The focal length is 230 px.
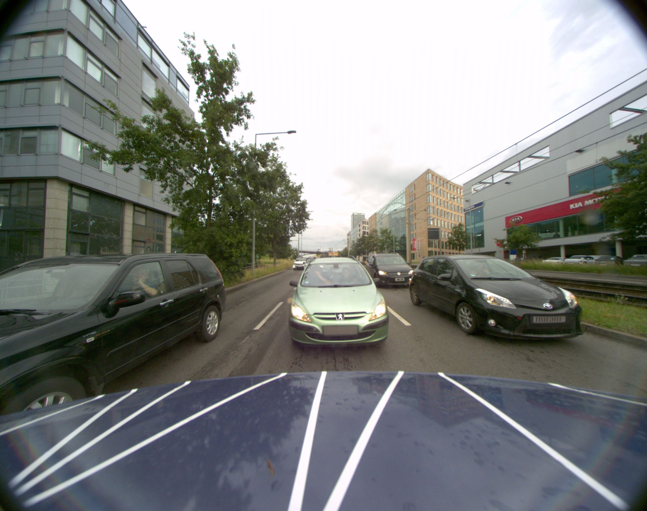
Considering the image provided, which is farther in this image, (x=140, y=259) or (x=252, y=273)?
(x=140, y=259)

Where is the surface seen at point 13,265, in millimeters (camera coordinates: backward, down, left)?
(-15307, 517, 20959)

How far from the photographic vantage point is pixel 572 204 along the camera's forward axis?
3119 centimetres

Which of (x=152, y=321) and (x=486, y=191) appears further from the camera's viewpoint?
(x=486, y=191)

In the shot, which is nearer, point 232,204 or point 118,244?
point 232,204

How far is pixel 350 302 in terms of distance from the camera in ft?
12.7

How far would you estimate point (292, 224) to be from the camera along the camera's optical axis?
26.4 m

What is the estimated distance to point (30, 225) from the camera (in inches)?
603

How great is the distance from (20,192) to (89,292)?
78.9 feet

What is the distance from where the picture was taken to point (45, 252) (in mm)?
15016

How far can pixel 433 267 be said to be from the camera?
5.87m

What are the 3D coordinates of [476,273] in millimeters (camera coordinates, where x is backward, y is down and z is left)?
(-5545, 387, -3702)

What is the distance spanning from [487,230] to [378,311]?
180 ft

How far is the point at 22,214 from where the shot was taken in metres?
15.3

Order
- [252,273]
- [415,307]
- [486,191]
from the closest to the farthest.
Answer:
[415,307] → [252,273] → [486,191]

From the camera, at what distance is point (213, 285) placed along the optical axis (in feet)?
14.9

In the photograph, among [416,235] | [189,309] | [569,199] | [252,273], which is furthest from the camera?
[416,235]

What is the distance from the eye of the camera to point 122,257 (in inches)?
785

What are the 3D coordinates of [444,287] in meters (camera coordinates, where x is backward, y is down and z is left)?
(-4.79, 0.63, -2.52)

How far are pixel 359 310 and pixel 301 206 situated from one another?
2520cm

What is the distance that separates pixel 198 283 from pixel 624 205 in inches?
1112

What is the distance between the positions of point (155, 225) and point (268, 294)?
2078 centimetres

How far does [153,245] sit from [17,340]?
2637cm
